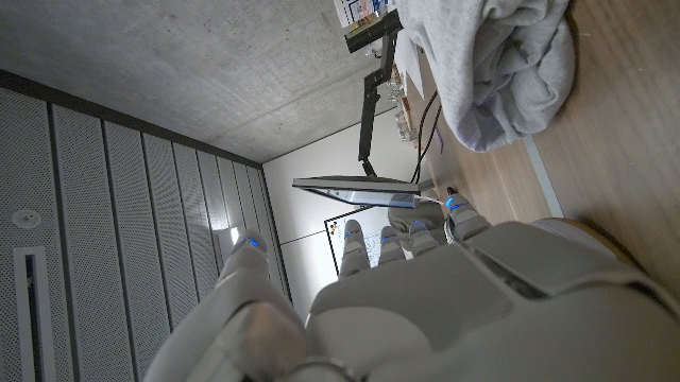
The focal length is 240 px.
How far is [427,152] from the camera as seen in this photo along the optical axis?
1139 millimetres

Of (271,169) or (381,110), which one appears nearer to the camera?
(381,110)

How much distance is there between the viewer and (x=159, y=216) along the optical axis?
4.834 ft

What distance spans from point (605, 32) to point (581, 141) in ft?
0.226

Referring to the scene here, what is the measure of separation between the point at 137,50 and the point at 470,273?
1.583 meters

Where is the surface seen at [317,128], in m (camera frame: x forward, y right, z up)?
(2.337, -0.238, 0.675)

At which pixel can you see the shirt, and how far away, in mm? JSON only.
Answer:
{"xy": [510, 64], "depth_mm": 196}

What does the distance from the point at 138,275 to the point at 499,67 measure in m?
1.694

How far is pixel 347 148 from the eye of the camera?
249.3cm

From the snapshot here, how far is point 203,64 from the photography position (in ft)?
4.164

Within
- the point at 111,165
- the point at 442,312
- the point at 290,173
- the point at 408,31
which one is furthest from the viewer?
the point at 290,173

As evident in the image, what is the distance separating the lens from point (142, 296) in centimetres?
126.2

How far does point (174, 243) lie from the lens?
151.6 centimetres

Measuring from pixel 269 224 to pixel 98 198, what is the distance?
1420 millimetres

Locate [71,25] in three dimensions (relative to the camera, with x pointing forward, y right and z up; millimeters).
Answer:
(933, -1066, 644)

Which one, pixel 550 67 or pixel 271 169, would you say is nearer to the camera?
pixel 550 67

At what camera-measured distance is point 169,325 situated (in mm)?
1342

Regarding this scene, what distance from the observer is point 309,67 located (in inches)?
59.47
